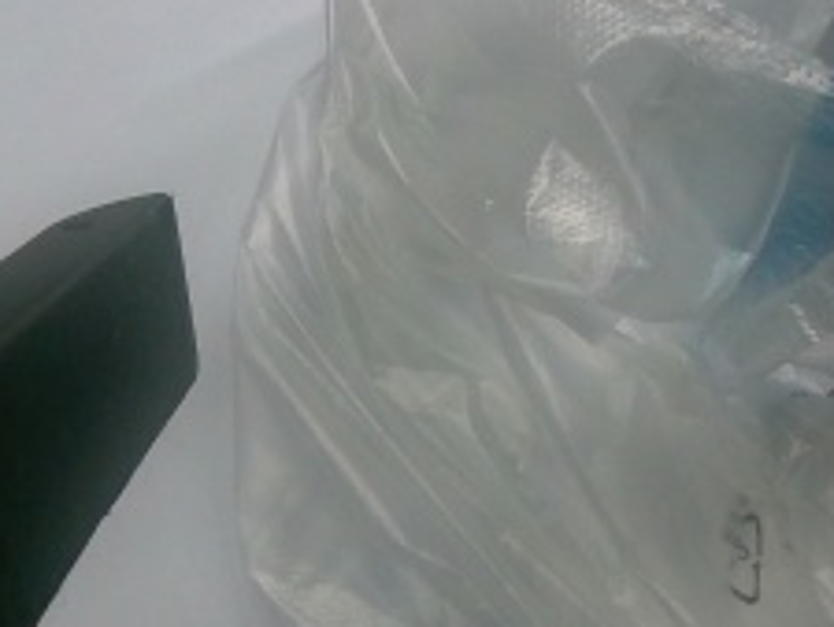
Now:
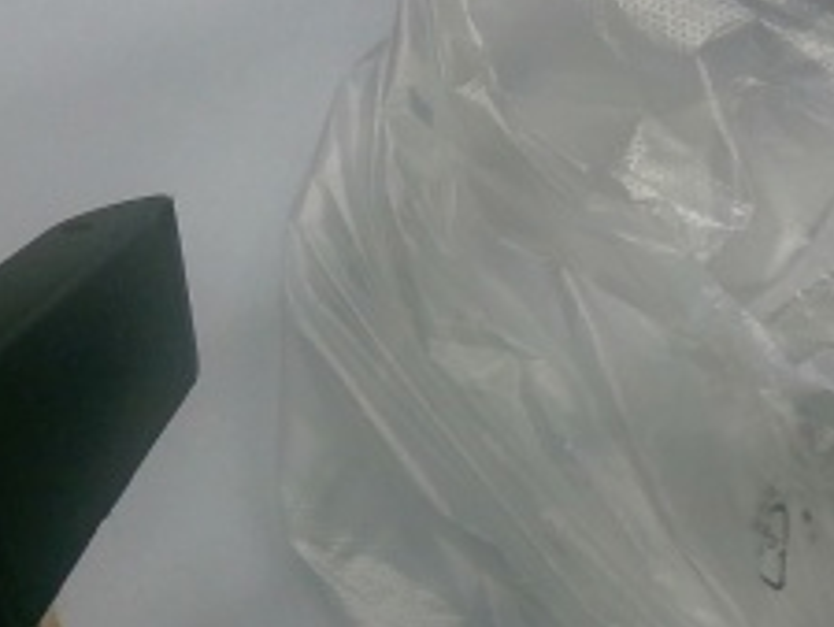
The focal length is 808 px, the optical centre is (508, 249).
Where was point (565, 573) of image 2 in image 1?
[525, 597]
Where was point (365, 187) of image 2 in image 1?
[310, 209]
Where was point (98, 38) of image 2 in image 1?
[52, 68]
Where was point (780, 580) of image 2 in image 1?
[754, 593]
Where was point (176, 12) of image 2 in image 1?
[129, 37]
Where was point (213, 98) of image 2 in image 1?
[168, 122]
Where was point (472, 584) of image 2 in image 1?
[432, 611]
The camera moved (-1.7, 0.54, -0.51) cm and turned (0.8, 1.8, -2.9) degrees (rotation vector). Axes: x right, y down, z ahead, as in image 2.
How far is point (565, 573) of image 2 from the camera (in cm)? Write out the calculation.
Match in image 1: (525, 597)
Lens distortion: small
Corrected for the turn = (525, 597) rotated by (-0.8, -1.8, 2.9) degrees = (482, 610)
Shift in x = 482 - 565 = -83 px
Pixels from centre = 482 - 508 = -26 px
Depth = (focal length * move right - pixels from centre * move ahead) / shift = (808 * (-1.7) - (-26) * (-0.51)) / (-83) = (-1373.6 - 13.26) / (-83) = -1386.86 / (-83) = 16.7 cm
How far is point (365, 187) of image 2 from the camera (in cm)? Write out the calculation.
Match in image 1: (310, 209)
Lens distortion: small
Corrected for the turn = (310, 209) rotated by (-0.8, -1.8, 2.9) degrees = (285, 209)
Shift in x = 285 - 365 = -80 px
Pixels from centre = 285 - 508 = -223 px
Depth = (focal length * move right - pixels from centre * move ahead) / shift = (808 * (-1.7) - (-223) * (-0.51)) / (-80) = (-1373.6 - 113.73) / (-80) = -1487.33 / (-80) = 18.6 cm
